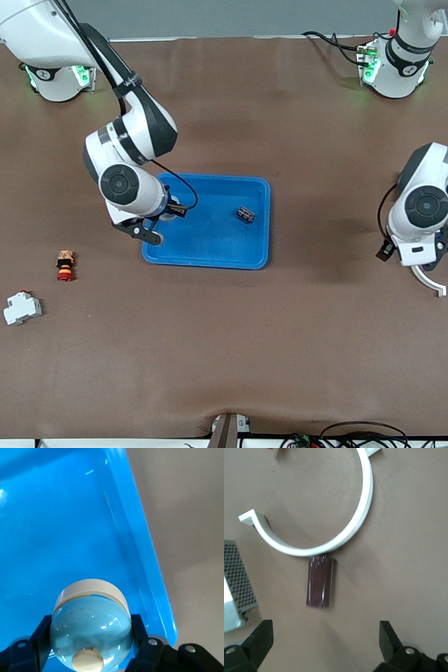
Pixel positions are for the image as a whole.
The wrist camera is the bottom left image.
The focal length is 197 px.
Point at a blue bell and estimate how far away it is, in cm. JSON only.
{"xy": [90, 631], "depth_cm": 11.7}
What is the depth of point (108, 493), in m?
0.18
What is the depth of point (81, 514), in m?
0.19
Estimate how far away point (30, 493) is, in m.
0.18
